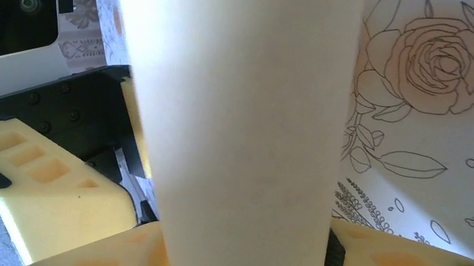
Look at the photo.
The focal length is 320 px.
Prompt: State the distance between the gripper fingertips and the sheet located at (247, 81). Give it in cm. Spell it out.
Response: six centimetres

